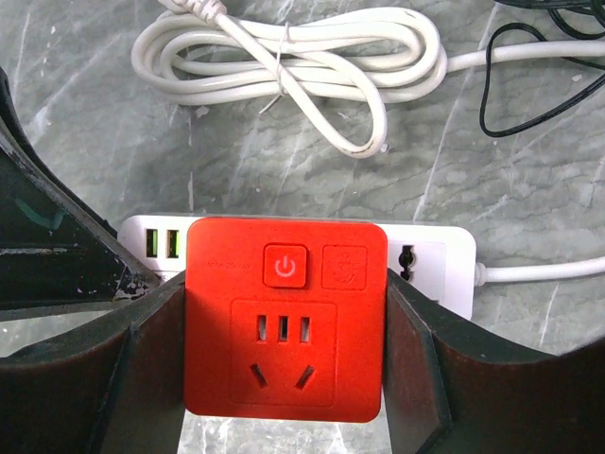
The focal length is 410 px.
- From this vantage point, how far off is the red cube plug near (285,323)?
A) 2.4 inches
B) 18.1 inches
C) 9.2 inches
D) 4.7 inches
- D) 4.7 inches
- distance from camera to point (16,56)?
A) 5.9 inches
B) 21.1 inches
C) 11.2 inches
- C) 11.2 inches
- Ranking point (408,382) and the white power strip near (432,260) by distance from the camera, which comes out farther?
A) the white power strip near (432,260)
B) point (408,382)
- A) the white power strip near (432,260)
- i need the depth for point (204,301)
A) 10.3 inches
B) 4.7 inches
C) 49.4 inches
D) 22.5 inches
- B) 4.7 inches
